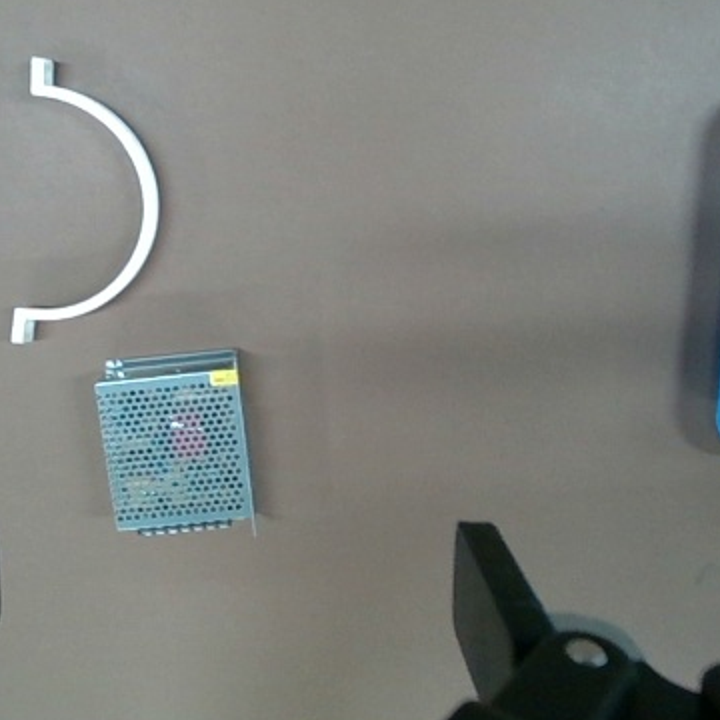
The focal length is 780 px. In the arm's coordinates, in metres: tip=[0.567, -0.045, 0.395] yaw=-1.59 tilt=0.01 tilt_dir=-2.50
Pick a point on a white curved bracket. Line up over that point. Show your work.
White curved bracket: at (43, 87)
Going straight down, the gripper lands at: (256, 302)
Offset right in the image ≈ -0.139 m
Offset up in the image ≈ 0.152 m
Image right, in the arm's axes = (cos(yaw), sin(yaw)) = (cos(-1.59), sin(-1.59)) = (-0.019, -1.000)
Image up, in the arm's axes = (-sin(yaw), cos(yaw)) = (1.000, -0.019)
Move = offset right · image right + offset up · image up = -0.139 · (-0.019, -1.000) + 0.152 · (1.000, -0.019) = (0.155, 0.136) m
Target = tip + move = (0.567, -0.045) + (0.155, 0.136) = (0.722, 0.091) m
Distance to move = √(0.155² + 0.136²) = 0.206 m
Already lined up (within 0.02 m)? 0.206 ≥ 0.02, so no
